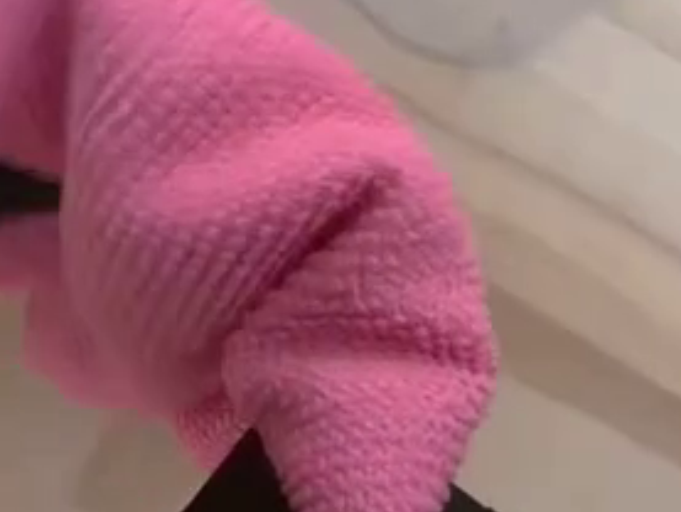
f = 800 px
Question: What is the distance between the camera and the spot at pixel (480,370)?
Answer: 0.091 meters

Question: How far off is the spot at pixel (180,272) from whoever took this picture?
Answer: 0.088 meters

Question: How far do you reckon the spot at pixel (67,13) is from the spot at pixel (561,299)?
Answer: 0.132 meters

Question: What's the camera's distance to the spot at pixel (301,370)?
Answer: 0.084 meters

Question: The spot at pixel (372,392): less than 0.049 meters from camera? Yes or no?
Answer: no

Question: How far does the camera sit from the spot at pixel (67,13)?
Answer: 0.093 meters

